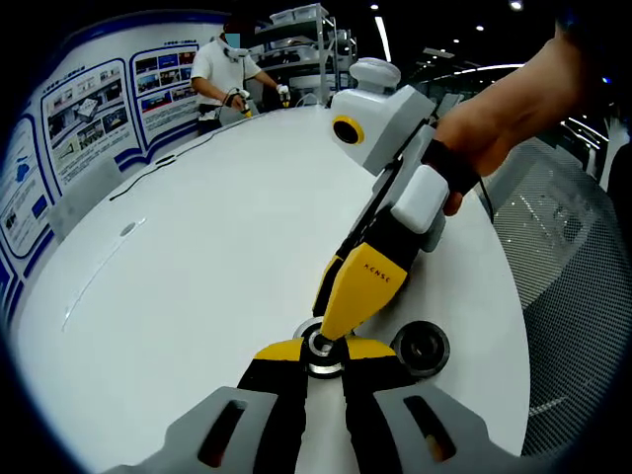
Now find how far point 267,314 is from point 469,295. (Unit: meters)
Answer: About 0.181 m, straight-line.
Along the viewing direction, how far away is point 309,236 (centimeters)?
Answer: The depth is 22.7 cm.
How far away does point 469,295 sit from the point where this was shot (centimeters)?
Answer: Looks like 15.3 cm.
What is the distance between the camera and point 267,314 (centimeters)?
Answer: 15.9 cm or so.
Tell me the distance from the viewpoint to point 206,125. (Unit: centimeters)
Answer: It's about 111.9 cm away.
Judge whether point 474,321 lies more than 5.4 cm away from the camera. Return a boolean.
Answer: true
